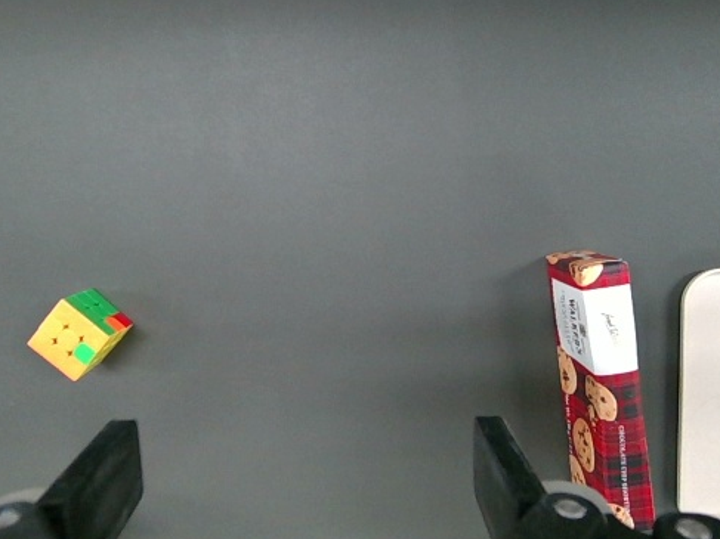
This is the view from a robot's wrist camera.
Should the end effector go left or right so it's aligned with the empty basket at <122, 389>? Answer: I can't spot any empty basket.
